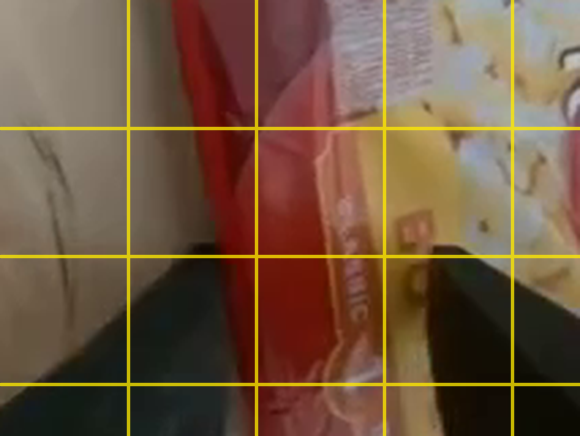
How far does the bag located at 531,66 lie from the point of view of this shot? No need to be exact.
Approx. 11 centimetres.

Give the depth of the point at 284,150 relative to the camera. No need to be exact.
Approx. 10 centimetres.

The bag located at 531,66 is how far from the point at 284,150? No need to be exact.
Approx. 4 centimetres.

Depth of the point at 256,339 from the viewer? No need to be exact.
Approx. 10 centimetres.

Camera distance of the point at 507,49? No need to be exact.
Approx. 11 centimetres.

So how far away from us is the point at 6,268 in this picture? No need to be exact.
Approx. 9 centimetres.

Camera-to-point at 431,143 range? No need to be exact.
Approx. 10 centimetres.

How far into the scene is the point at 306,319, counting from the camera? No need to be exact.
Approx. 10 centimetres.

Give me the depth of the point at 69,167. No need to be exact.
Approx. 9 centimetres.

